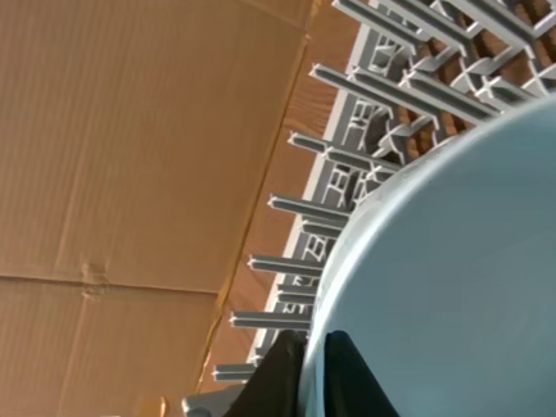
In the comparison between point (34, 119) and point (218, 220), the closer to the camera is point (34, 119).
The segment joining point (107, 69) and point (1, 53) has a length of 9.4 centimeters.
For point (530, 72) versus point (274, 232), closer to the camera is point (530, 72).
